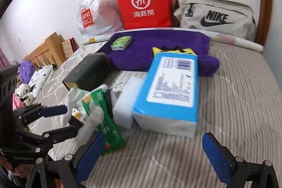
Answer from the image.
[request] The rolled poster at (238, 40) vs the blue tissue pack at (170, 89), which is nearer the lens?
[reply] The blue tissue pack.
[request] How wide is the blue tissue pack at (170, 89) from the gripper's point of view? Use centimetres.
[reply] About 8.7 cm.
